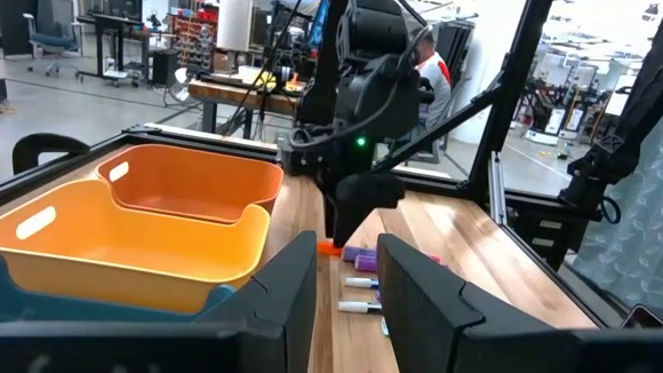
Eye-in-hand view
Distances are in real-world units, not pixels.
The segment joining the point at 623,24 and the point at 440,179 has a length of 4.38 m.
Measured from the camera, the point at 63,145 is 0.63 m away.
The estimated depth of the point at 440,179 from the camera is 0.85 m.
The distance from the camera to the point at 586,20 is 4.03 m.
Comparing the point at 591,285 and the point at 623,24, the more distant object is the point at 623,24.
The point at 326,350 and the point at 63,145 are 0.59 m apart.
